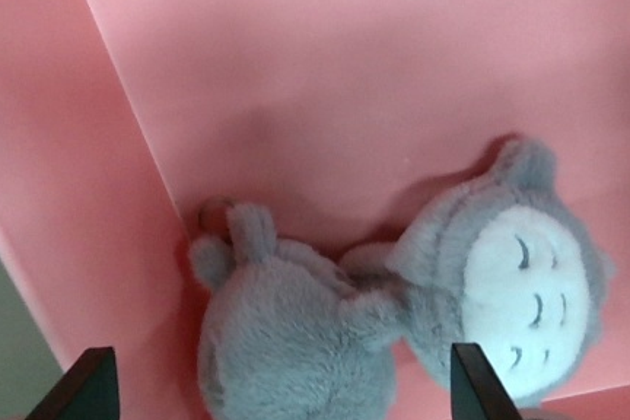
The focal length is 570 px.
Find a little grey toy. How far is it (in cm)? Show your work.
Position in the image: (495, 267)
Endpoints: (198, 366), (602, 270)
Apparent size = sqrt((602 - 198)**2 + (366 - 270)**2) = 415 px
Physical size ~ 16.3 cm
Depth = focal length * physical size / apparent size = 570 * 16.3 / 415 = 22.4 cm
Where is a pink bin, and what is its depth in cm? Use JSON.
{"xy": [145, 8], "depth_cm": 23.6}
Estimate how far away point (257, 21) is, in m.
0.24
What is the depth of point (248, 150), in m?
0.26
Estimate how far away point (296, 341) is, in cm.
21.8
